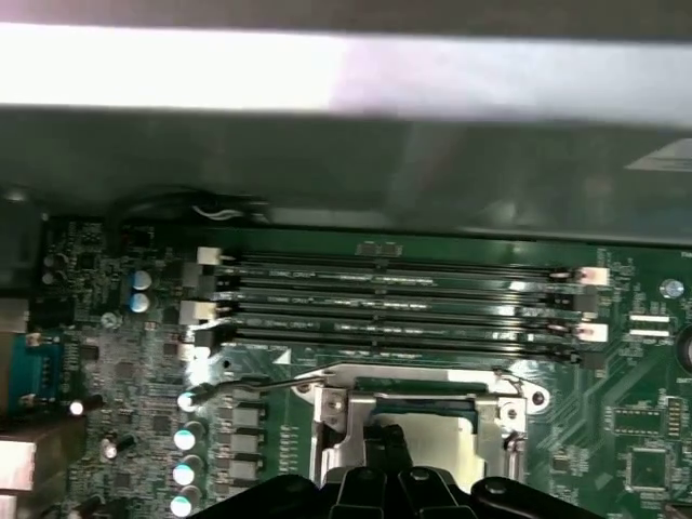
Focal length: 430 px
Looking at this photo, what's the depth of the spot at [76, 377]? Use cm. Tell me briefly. Seen from the camera, the spot at [76, 377] lies at a depth of 17.6 cm.
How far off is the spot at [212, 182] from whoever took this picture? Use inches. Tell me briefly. The camera sees the spot at [212, 182] at a depth of 4.9 in.
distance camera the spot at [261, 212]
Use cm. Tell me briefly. The camera sees the spot at [261, 212] at a depth of 16.4 cm.
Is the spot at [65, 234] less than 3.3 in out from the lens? Nope
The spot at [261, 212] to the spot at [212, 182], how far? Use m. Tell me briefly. The real-world distance between the spot at [261, 212] and the spot at [212, 182] is approximately 0.041 m.
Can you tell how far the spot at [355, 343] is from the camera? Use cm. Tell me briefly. In camera coordinates, the spot at [355, 343] has a depth of 17.3 cm.
